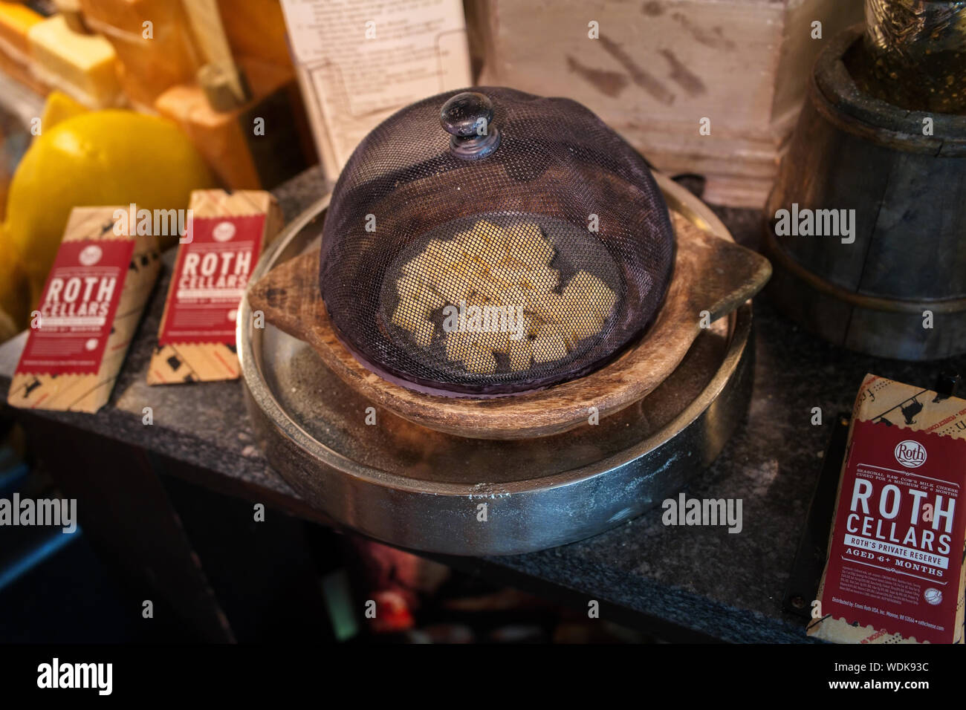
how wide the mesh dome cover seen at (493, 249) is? 19.4 centimetres wide.
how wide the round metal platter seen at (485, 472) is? 26.6 centimetres wide.
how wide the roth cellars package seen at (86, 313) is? 6.5 centimetres wide.
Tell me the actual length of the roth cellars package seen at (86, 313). 14.3 centimetres end to end.
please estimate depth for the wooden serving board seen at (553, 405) About 71.1 centimetres.
